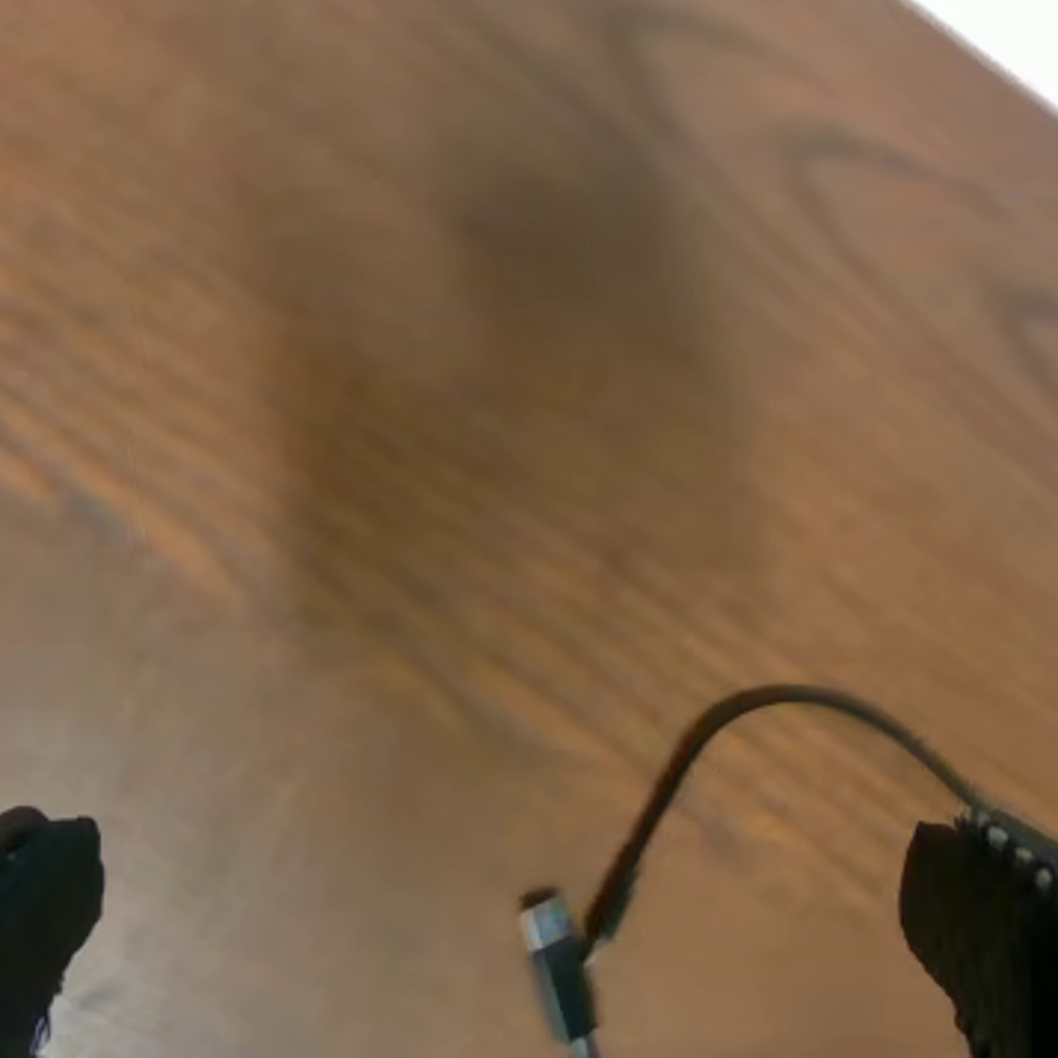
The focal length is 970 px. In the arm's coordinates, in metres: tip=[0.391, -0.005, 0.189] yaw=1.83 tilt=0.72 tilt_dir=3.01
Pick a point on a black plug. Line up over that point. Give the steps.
Black plug: pixel (558, 949)
Where the gripper would land: (290, 770)
Offset right in the picture ~ 0.082 m
Offset up in the picture ~ -0.054 m
Picture right, in the arm's axes = (cos(yaw), sin(yaw)) = (cos(1.83), sin(1.83)) = (-0.256, 0.967)
Picture up, in the arm's axes = (-sin(yaw), cos(yaw)) = (-0.967, -0.256)
Move = offset right * picture right + offset up * picture up = 0.082 * (-0.256, 0.967) + (-0.054) * (-0.967, -0.256) = (0.031, 0.093) m
Target = tip + move = (0.391, -0.005) + (0.031, 0.093) = (0.422, 0.088) m
Length of the move = sqrt(0.031**2 + 0.093**2) = 0.098 m
Lined up already (within 0.02 m)? 0.098 >= 0.02, so no
